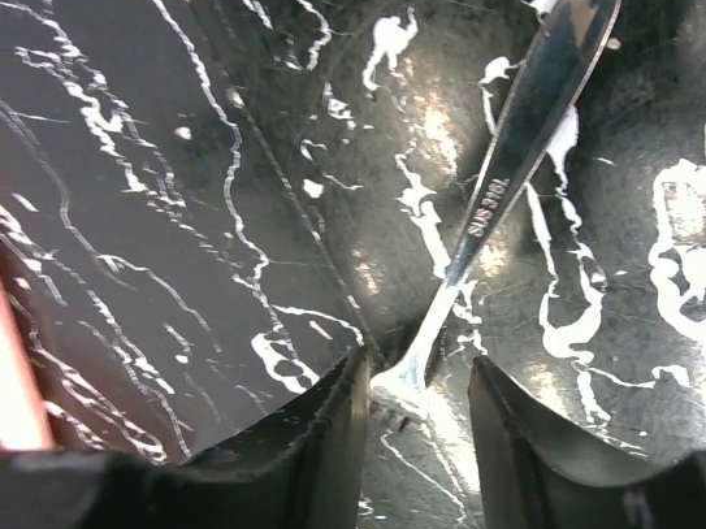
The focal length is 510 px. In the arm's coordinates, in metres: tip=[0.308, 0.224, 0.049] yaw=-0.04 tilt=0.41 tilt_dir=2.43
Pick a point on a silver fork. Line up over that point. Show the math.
Silver fork: at (564, 51)
Going straight down, the gripper lands at: (439, 318)
Error right in the image: about 0.028 m
Error up in the image: about 0.081 m
Image right, in the arm's axes = (cos(yaw), sin(yaw)) = (cos(-0.04), sin(-0.04)) = (0.999, -0.040)
Image up, in the arm's axes = (-sin(yaw), cos(yaw)) = (0.040, 0.999)
Move = error right * image right + error up * image up = 0.028 * (0.999, -0.040) + 0.081 * (0.040, 0.999) = (0.031, 0.080) m
Target = tip + move = (0.308, 0.224) + (0.031, 0.080) = (0.339, 0.304) m
Length of the move = sqrt(0.031^2 + 0.080^2) = 0.086 m
Lined up before the move (within 0.02 m)? 0.086 >= 0.02, so no
